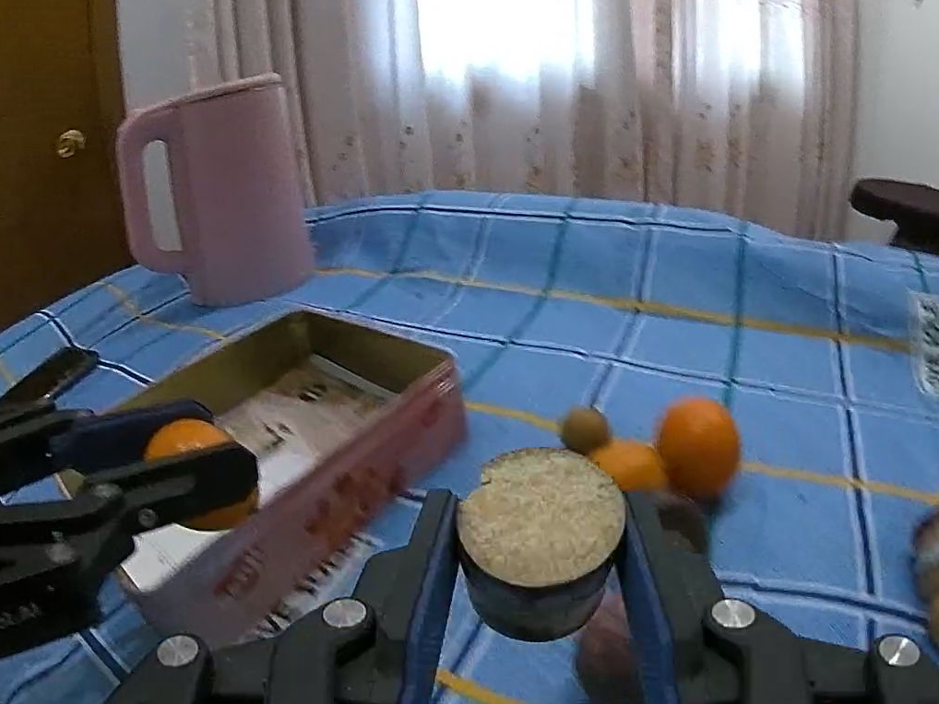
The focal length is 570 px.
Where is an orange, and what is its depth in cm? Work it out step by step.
Position in the image: (697, 433)
Edges: (663, 461), (737, 433)
Size in the image = sqrt((737 - 663)^2 + (461 - 433)^2) = 79 px
True size: about 3.6 cm
Depth = focal length * true size / size in the image = 570 * 3.6 / 79 = 26.0 cm
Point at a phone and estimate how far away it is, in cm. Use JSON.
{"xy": [72, 362], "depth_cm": 38.6}
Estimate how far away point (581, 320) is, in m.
0.422
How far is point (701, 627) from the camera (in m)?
0.075
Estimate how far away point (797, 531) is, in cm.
22.8
